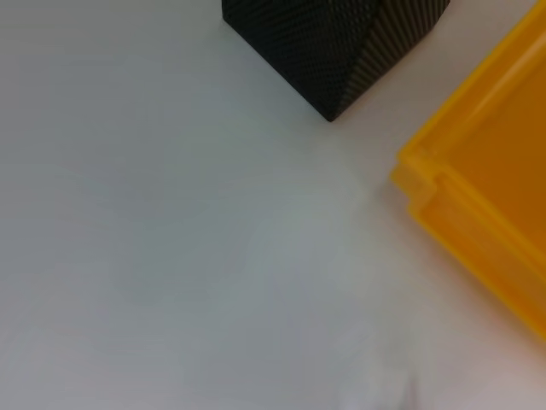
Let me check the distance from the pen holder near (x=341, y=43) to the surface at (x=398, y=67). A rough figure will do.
about 7 cm
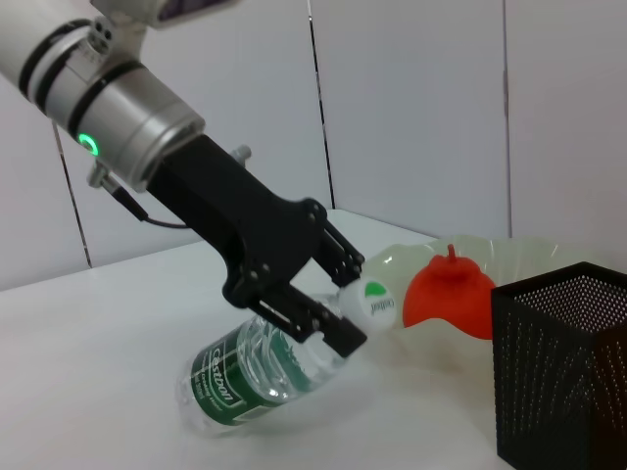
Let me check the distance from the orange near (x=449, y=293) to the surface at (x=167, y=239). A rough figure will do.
about 55 cm
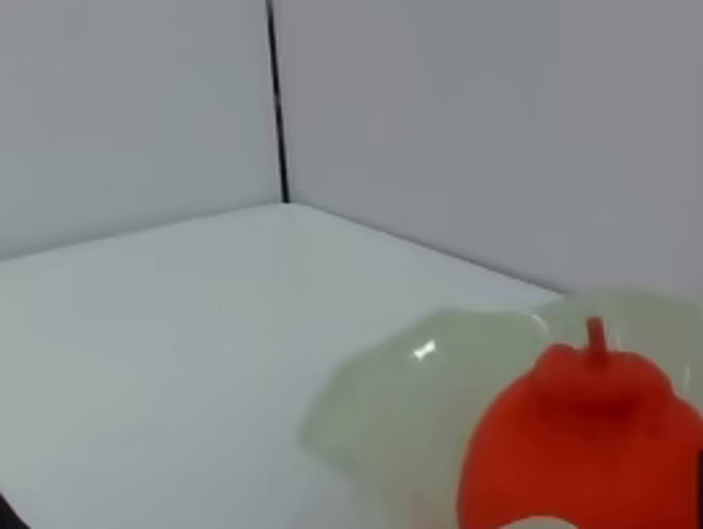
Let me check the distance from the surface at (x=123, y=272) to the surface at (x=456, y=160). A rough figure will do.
about 20 cm
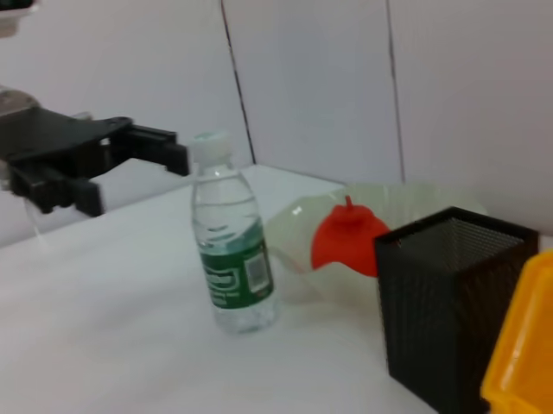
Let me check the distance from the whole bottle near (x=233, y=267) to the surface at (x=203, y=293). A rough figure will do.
about 13 cm
